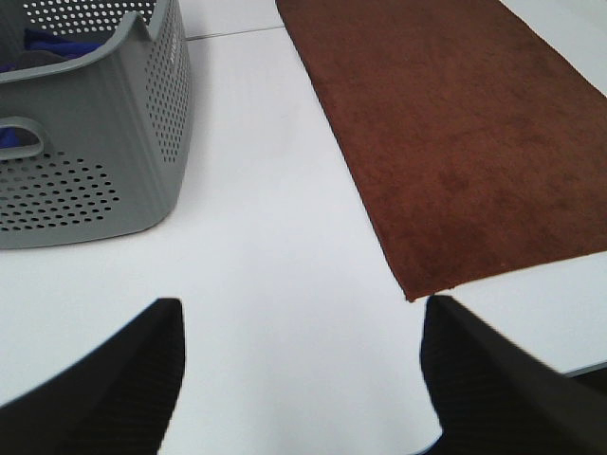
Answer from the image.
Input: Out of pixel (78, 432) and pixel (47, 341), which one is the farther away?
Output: Pixel (47, 341)
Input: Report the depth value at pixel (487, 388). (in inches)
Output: Approximately 3.4 inches
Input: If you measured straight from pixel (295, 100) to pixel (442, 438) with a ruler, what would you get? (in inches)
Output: Approximately 15.7 inches
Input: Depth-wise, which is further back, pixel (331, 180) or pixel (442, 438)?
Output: Pixel (331, 180)
